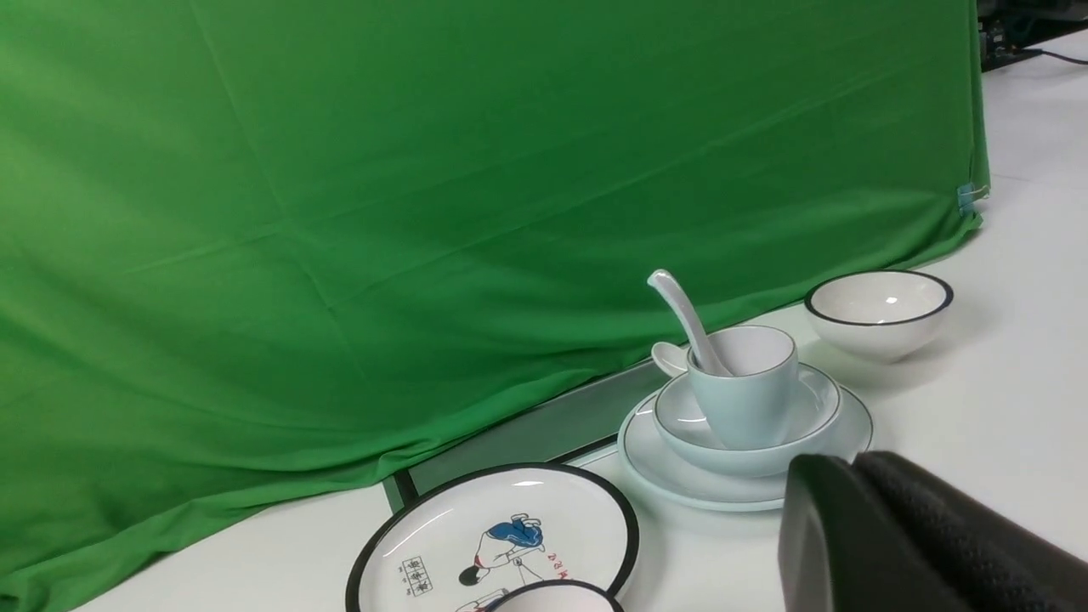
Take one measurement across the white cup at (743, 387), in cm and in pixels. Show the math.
Real span ≈ 6.7 cm
Endpoints: (692, 387), (796, 387)
Apparent span = 796 - 692 = 104 px
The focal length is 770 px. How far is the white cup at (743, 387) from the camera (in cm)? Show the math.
Distance from the camera = focal length × real span / apparent span = 770 × 6.7 / 104 = 49.6 cm
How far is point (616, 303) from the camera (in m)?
0.71
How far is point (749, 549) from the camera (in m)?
0.48
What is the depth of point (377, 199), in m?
0.61
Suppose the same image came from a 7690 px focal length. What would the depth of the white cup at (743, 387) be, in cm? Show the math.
Distance from the camera = focal length × real span / apparent span = 7690 × 6.7 / 104 = 495.4 cm
